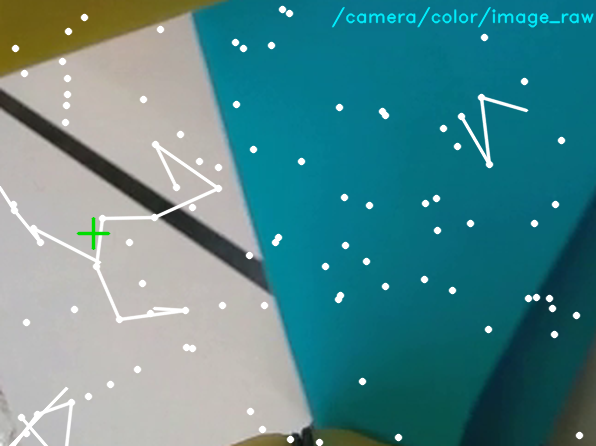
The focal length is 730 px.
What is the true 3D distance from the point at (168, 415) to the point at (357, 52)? 7.3 cm
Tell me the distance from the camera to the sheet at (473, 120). 8.4 cm
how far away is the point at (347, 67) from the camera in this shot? 9.2 cm
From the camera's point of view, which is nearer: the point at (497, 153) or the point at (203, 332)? the point at (497, 153)
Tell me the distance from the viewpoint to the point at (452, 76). 8.4 cm
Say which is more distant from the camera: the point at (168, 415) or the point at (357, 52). the point at (168, 415)
